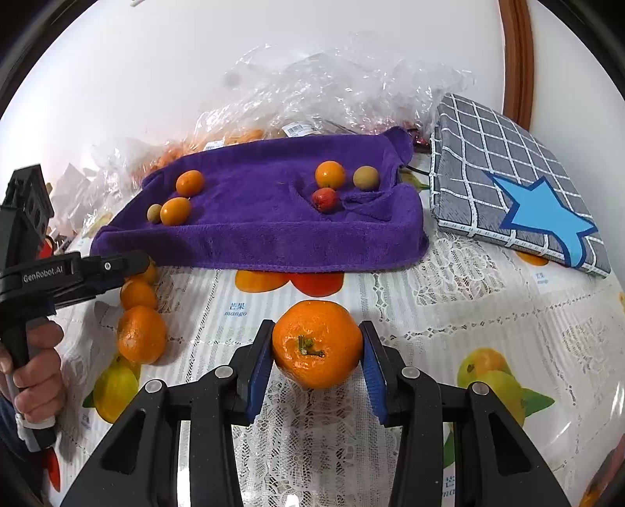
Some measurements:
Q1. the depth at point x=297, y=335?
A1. 0.097 meters

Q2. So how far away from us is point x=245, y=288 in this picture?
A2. 0.173 meters

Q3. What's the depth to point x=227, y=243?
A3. 0.171 meters

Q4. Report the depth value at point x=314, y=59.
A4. 0.332 meters

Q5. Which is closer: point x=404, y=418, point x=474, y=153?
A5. point x=404, y=418

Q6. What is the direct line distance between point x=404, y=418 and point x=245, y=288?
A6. 0.141 meters

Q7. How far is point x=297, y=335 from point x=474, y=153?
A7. 0.306 meters

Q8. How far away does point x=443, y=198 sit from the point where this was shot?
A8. 0.185 meters

